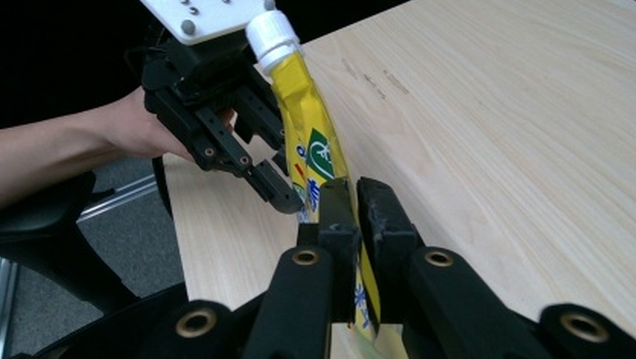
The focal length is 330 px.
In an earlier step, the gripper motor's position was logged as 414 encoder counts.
Determine whether pixel (195,31) is located at a distance greater than 10 cm from the camera.
yes
I want to know how far the cap seen at (273,32) is from the camera. Give it in centimetres.
14.8 cm
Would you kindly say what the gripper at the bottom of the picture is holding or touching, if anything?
The gripper is holding the lower end of a yellow tube between its black jaws.
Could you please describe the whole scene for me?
A black gripper in the foreground has hold of a yellow tube with a white cap, above a light wooden table. Behind it is a second black gripper with a white plate on top, and a person's arm reaches in from the left. Grey flooring and some dark furniture can be seen at the lower left.
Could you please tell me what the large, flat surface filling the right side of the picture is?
It is a table top with a light wood-grain finish.
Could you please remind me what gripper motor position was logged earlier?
414 encoder counts.
